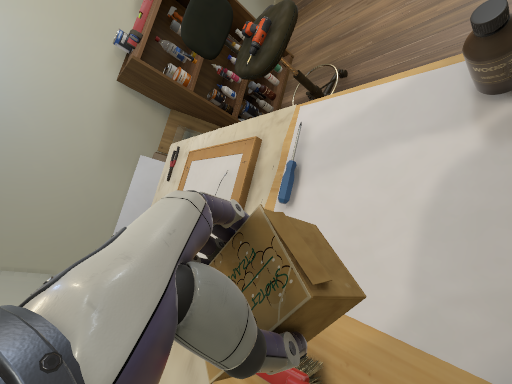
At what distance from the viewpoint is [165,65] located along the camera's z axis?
1966mm

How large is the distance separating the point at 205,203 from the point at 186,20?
5.026ft

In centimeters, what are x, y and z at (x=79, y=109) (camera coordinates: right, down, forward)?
(-115.3, -53.9, 164.2)

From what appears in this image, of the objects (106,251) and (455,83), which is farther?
(455,83)

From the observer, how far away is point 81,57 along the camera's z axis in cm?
164.1

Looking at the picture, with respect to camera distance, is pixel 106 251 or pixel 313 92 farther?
pixel 313 92

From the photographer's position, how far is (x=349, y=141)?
1.622 feet

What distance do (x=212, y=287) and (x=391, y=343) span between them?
0.365 metres

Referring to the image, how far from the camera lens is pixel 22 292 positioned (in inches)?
48.16

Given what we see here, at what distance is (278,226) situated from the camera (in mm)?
161

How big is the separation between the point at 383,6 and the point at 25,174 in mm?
2516

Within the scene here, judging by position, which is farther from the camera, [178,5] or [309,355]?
[178,5]

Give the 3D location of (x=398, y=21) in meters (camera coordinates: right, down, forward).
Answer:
(0.895, -1.071, 1.578)

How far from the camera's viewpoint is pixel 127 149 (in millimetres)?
1830

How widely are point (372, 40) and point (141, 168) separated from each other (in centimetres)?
183.6

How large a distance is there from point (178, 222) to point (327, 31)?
2.442 metres

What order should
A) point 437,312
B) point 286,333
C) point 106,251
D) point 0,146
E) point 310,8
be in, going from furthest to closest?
point 310,8 > point 0,146 > point 437,312 > point 286,333 > point 106,251

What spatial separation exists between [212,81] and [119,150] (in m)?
1.004

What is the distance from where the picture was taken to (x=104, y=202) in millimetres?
1746

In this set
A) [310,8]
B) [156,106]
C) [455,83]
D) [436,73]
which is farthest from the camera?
[310,8]

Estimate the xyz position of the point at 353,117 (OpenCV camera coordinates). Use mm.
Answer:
(196, -150, 504)

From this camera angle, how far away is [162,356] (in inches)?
2.94

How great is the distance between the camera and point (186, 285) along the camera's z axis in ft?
0.298
